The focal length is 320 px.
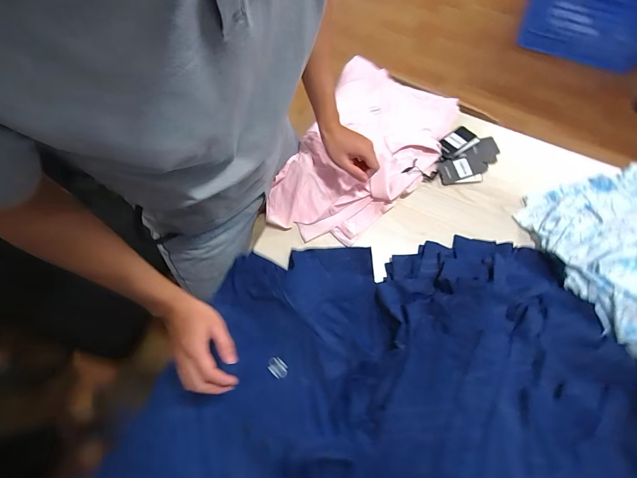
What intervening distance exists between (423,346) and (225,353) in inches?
12.88

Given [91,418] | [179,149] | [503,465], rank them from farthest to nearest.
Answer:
1. [91,418]
2. [503,465]
3. [179,149]

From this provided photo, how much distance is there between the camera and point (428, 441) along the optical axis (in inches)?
18.92

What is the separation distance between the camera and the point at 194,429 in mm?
555

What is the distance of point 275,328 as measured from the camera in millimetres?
610

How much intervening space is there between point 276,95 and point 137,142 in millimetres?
188

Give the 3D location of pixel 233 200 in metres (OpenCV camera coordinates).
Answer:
(-0.147, -0.067, 0.564)

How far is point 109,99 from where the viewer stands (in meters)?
0.232

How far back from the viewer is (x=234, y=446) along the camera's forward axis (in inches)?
20.88

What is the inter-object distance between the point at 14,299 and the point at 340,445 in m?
0.823

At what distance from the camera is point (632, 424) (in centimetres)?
50.1

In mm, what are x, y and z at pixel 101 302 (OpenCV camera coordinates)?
(-614, 180, 917)

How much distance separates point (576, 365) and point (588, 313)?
120mm

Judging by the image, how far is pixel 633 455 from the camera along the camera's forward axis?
0.488m

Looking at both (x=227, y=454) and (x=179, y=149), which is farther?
(x=227, y=454)

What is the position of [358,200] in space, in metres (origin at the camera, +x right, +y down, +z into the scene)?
(0.085, -0.081, 0.681)

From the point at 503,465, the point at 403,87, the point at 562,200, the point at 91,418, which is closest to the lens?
the point at 503,465

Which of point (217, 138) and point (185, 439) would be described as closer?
point (217, 138)

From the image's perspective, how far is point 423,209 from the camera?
2.334 feet

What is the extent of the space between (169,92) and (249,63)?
0.303 ft

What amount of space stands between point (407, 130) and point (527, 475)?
2.117 ft

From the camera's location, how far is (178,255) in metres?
0.628

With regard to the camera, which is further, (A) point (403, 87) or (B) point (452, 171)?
(A) point (403, 87)
